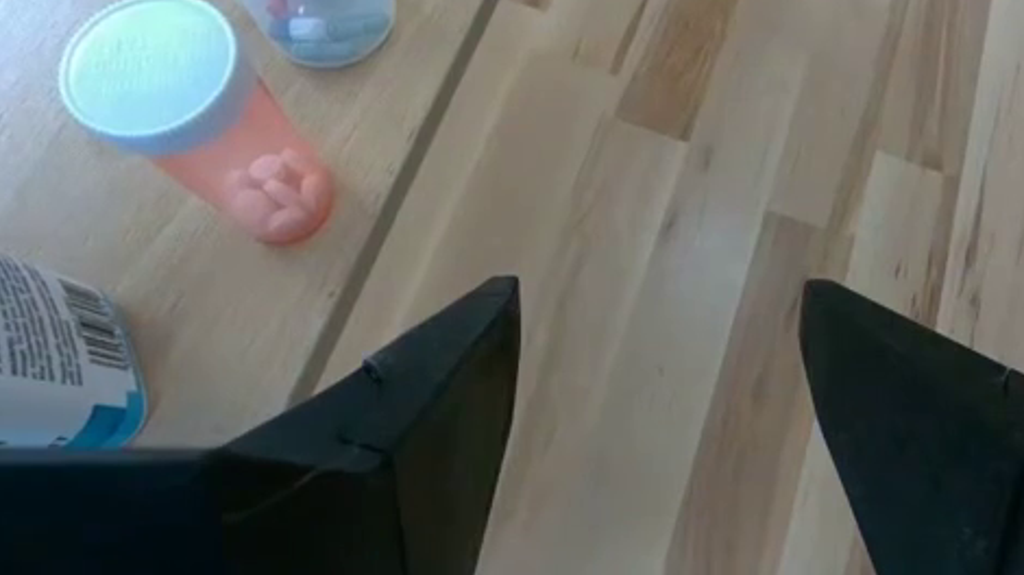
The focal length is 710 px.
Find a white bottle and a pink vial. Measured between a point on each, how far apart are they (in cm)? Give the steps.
White bottle: at (22, 360), depth ≈ 11.3 cm
Pink vial: at (162, 90), depth ≈ 11.1 cm
Difference across the image ≈ 5.0 cm
Depth difference = 11.3 - 11.1 = 0.2 cm
Total distance = sqrt(difference across the image^2 + depth difference^2) = sqrt(5.0^2 + 0.2^2) = 5.0 cm
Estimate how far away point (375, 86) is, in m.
0.180
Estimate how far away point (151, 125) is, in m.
0.109
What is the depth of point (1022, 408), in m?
0.067
